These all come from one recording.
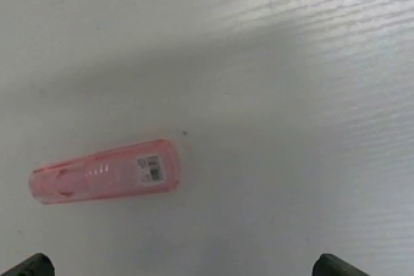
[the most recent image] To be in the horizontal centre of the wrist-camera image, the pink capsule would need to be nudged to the right.
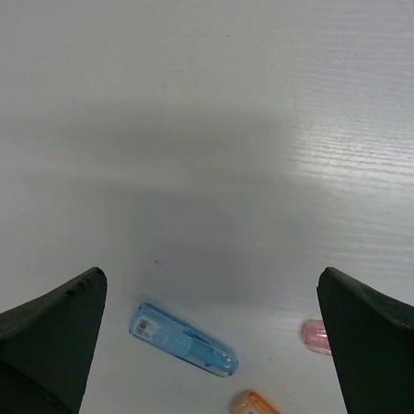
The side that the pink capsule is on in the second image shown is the right.
